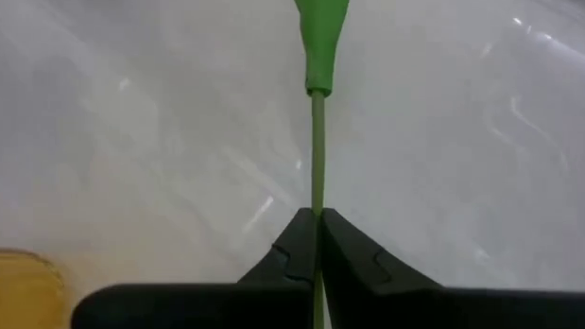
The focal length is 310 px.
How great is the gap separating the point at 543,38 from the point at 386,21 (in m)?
0.097

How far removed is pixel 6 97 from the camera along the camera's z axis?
0.181 m

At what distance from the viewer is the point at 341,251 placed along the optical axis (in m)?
0.076

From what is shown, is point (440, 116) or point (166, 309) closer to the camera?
point (166, 309)

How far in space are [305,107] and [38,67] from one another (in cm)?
16.8

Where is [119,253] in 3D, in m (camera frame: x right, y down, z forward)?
(-0.087, 0.045, 0.151)

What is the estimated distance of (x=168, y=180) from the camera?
163 mm

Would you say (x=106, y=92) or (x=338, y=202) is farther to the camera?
(x=106, y=92)

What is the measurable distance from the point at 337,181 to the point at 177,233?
0.087m

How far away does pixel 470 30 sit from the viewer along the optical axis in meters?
0.191

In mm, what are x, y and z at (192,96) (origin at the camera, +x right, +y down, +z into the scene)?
(-59, -40, 179)

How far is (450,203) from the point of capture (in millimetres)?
157

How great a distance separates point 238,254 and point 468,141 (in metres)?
0.137

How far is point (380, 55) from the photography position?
18.6 cm

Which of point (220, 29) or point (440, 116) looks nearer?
point (440, 116)

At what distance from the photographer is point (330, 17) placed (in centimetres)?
10.5

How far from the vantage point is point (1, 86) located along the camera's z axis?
183mm

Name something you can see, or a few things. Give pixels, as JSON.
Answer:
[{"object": "green flower stem", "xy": [318, 137]}]
